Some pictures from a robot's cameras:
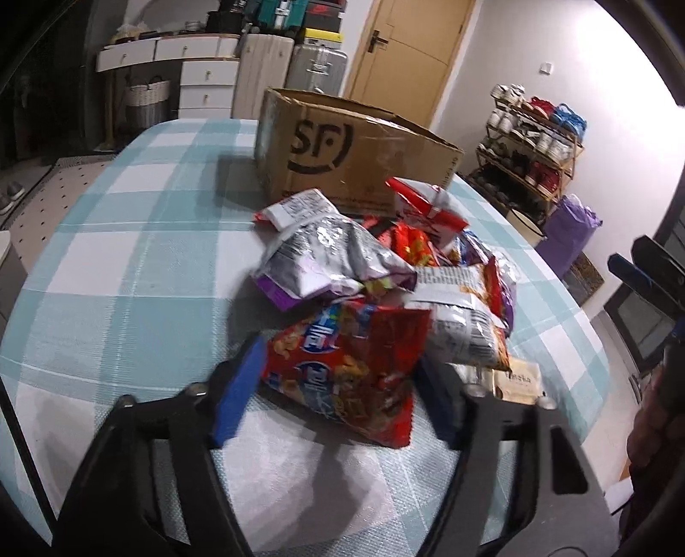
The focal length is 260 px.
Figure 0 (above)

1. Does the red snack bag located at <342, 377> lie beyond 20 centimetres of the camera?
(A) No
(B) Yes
(A)
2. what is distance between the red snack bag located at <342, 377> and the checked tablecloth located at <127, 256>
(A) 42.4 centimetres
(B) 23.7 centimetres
(B)
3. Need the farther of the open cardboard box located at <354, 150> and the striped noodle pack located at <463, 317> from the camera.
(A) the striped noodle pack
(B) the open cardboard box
(B)
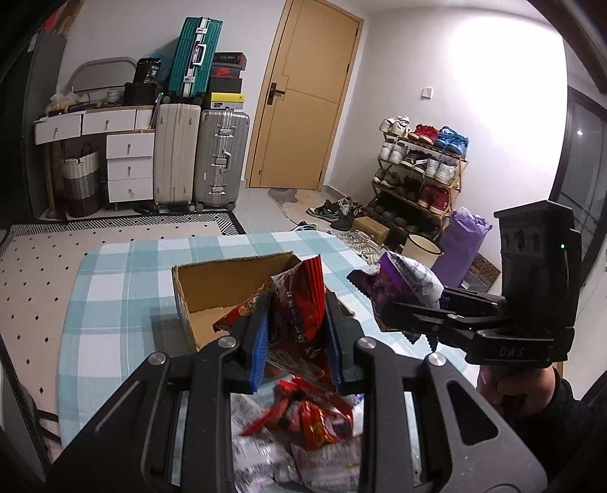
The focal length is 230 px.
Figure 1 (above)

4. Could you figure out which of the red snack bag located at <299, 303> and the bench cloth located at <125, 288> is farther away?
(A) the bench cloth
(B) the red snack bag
(A)
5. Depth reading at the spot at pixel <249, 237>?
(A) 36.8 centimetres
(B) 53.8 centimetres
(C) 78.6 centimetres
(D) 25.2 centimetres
(C)
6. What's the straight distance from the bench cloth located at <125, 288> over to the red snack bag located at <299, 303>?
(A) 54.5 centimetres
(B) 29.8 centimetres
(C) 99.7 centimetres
(A)
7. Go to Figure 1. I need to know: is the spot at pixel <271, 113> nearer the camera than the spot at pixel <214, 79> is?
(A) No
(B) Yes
(A)
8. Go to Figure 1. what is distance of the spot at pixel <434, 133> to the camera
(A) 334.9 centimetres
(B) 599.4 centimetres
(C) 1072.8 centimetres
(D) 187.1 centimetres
(D)
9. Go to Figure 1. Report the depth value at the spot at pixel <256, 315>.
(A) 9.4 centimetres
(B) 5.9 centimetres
(A)
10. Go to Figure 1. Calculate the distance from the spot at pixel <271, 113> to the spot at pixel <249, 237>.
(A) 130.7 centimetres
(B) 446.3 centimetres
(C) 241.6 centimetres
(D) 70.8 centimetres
(C)
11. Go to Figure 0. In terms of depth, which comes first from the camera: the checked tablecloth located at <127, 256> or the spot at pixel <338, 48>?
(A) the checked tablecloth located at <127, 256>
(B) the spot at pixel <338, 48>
(A)
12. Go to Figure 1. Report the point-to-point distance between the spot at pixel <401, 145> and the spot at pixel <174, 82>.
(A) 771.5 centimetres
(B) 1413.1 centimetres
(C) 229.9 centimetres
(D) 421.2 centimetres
(C)
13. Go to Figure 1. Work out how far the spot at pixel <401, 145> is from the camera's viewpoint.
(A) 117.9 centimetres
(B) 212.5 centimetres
(B)
